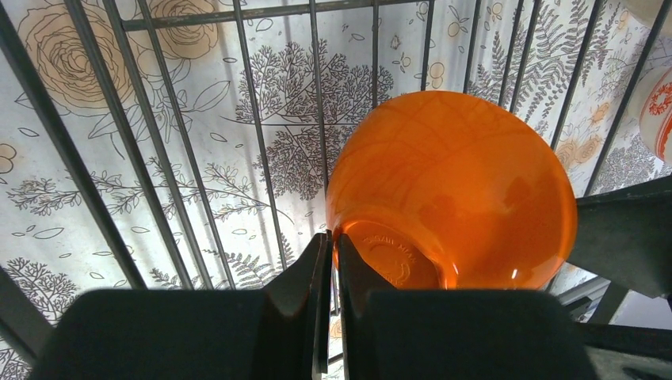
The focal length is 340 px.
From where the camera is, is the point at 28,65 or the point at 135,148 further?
the point at 135,148

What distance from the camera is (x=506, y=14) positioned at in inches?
8.34

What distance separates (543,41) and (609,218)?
0.160m

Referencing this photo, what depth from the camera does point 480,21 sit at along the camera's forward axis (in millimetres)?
206

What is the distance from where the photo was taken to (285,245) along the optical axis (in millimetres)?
221

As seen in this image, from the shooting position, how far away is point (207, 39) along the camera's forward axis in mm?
147

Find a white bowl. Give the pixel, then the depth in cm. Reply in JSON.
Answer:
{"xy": [657, 103], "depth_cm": 29.0}

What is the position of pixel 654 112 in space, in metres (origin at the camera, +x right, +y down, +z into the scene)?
(0.274, -0.070, 0.292)

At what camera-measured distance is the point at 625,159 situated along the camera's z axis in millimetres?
384

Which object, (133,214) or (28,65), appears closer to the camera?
(28,65)

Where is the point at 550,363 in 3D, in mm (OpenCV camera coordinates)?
(19, 15, 29)

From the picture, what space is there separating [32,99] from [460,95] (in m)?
0.165

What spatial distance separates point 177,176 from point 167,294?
15.0cm

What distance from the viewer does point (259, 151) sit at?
182mm

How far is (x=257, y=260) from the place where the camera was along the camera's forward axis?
0.217 metres

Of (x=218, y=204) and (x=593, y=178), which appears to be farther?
(x=593, y=178)

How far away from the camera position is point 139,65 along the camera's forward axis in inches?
5.52

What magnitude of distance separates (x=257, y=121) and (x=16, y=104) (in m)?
0.093

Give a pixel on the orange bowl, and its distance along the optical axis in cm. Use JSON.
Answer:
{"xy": [460, 190], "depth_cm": 12.3}
